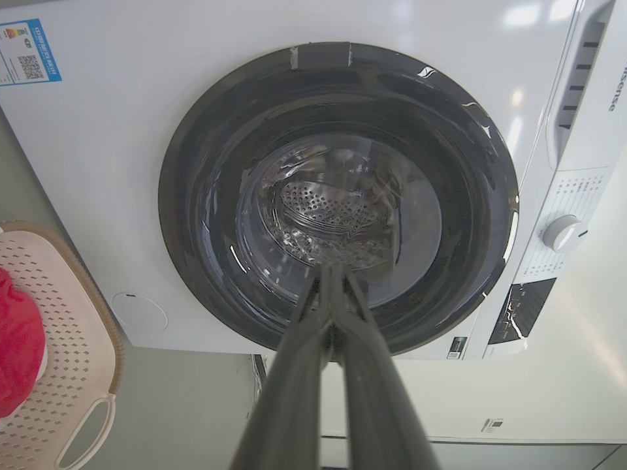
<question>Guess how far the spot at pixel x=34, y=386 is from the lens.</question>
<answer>about 43.3 cm</answer>
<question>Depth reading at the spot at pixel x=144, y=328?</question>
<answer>about 61.6 cm</answer>
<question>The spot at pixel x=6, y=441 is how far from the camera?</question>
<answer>about 39.4 cm</answer>
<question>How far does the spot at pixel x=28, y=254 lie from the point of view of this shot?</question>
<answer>about 36.7 cm</answer>
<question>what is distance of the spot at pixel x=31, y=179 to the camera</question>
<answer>about 46.1 cm</answer>
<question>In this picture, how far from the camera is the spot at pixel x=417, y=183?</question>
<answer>about 41.2 cm</answer>
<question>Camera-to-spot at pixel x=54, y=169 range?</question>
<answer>about 44.4 cm</answer>
